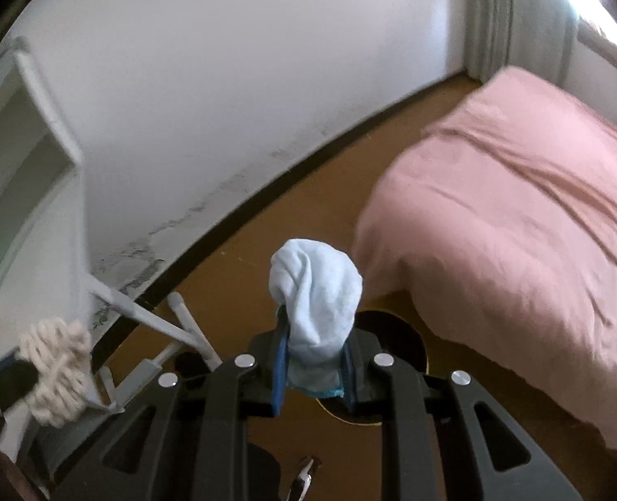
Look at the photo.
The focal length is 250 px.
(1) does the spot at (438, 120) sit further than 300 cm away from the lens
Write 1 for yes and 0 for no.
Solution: 0
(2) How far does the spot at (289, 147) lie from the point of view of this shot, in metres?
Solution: 0.983
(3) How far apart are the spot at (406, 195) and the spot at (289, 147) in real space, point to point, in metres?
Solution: 0.709
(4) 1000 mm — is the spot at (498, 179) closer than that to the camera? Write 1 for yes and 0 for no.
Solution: 1
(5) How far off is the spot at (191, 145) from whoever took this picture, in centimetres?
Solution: 68.4
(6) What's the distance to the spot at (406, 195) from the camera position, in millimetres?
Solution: 405
